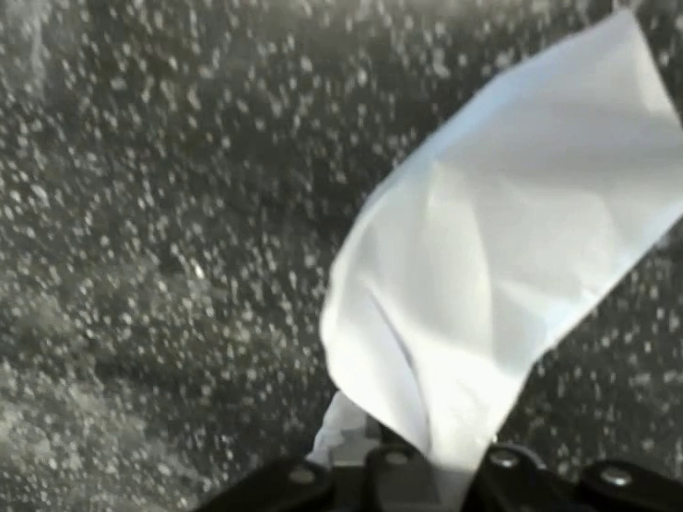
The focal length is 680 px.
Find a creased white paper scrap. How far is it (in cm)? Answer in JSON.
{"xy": [506, 240], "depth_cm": 13.1}
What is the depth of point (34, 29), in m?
0.158
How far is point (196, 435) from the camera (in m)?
0.195
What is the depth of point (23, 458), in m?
0.217
